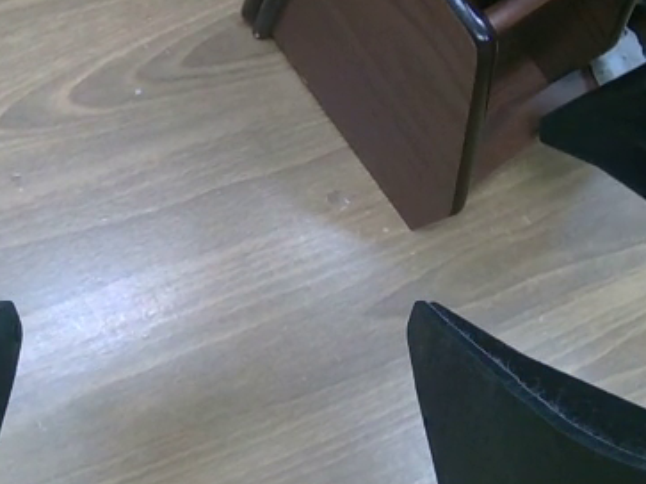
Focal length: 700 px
Please estimate how far the dark brown organizer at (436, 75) lies ahead of the gripper tips along its pointing axis.
Approx. 11.5 cm.
State the lateral offset of the dark brown organizer with respect to the gripper tips.
Right: 7.4 cm.
